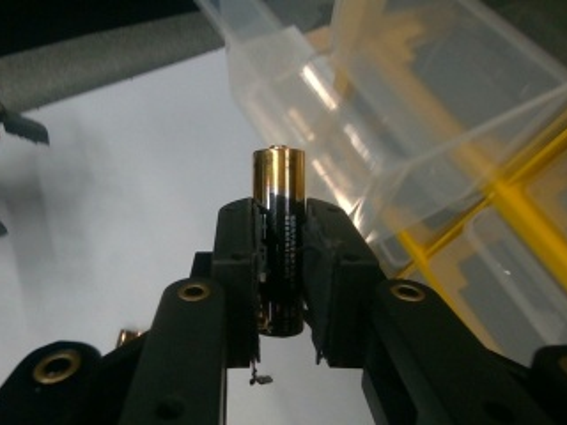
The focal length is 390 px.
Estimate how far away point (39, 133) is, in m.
0.353
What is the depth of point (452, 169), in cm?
12.8
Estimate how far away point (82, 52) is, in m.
1.311
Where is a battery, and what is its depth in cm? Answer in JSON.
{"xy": [279, 162], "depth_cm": 9.7}
